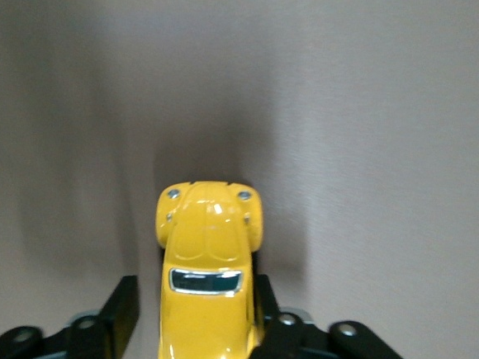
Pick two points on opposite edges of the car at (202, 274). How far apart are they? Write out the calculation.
Actual span ≈ 3.5 cm
Edges: (162, 274), (253, 274)
Apparent span = 253 − 162 = 91 px
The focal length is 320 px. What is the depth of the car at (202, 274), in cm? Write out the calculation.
Distance from the camera = focal length × actual span ÷ apparent span = 320 × 3.5 ÷ 91 = 12.3 cm
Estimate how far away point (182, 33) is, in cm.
14.7
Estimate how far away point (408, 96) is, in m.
0.143
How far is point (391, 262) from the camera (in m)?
0.150
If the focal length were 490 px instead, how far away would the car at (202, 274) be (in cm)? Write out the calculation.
Distance from the camera = focal length × actual span ÷ apparent span = 490 × 3.5 ÷ 91 = 18.8 cm
